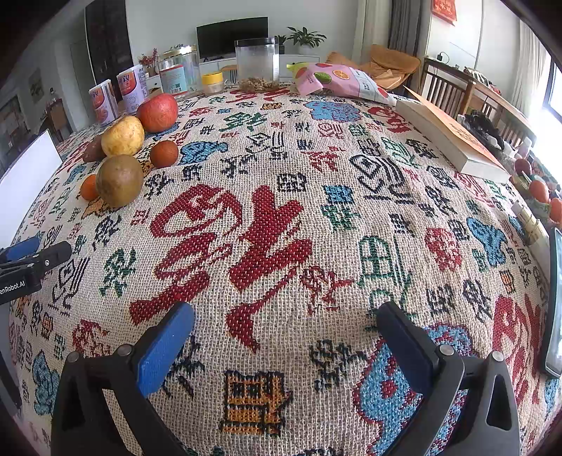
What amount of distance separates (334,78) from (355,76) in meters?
0.059

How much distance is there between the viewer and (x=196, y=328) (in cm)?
10.2

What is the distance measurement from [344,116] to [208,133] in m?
0.185

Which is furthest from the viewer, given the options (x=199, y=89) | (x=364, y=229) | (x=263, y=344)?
(x=199, y=89)

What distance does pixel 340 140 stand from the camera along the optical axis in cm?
21.5

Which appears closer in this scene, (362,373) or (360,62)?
(362,373)

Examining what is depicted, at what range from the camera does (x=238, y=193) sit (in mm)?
162

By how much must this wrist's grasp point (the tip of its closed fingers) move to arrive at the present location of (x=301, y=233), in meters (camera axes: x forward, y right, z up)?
(0.010, 0.010, 0.042)

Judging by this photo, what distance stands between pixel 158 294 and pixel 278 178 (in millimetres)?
125

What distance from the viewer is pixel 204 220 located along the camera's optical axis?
146 millimetres

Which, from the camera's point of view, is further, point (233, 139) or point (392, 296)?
point (233, 139)

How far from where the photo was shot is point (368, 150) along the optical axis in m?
0.205

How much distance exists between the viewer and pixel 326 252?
0.129m

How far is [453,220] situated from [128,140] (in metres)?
0.357

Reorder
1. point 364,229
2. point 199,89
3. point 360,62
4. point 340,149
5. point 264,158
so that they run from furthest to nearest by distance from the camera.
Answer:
1. point 360,62
2. point 199,89
3. point 340,149
4. point 264,158
5. point 364,229

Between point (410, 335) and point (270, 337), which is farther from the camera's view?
point (270, 337)

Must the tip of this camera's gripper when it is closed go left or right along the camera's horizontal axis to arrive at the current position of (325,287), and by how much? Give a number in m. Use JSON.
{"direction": "right", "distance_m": 0.022}

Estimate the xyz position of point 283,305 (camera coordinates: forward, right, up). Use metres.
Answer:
(0.111, 0.000, -0.034)

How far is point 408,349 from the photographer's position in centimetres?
6.9

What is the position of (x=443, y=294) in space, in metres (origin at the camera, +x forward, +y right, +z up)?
(0.109, 0.103, -0.034)

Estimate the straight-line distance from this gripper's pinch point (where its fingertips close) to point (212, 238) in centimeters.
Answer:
6.2

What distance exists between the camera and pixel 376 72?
1251mm

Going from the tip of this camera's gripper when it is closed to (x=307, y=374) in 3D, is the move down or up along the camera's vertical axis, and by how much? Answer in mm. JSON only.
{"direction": "down", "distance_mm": 27}

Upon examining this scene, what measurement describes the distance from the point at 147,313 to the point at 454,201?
26.7cm

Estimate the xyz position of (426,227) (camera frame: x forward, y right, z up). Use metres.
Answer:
(0.141, 0.109, 0.010)

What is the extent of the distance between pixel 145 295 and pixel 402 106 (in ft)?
1.425

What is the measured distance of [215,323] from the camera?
10.4 cm
